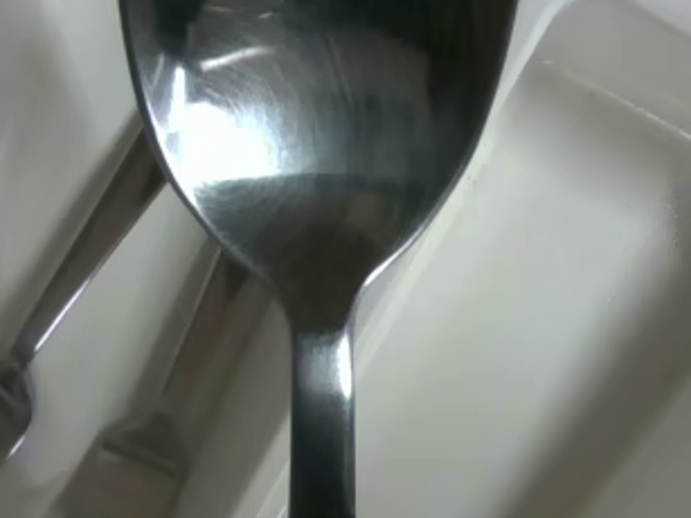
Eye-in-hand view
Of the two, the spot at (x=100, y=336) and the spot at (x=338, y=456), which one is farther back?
spot at (x=100, y=336)
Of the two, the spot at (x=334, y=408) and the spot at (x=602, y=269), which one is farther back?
spot at (x=602, y=269)
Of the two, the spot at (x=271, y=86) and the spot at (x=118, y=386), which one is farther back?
spot at (x=118, y=386)
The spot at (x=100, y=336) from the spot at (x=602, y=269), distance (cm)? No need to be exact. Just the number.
13
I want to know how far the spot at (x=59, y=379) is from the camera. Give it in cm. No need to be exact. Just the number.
19
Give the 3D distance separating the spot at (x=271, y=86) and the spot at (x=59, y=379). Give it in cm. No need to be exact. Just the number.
13
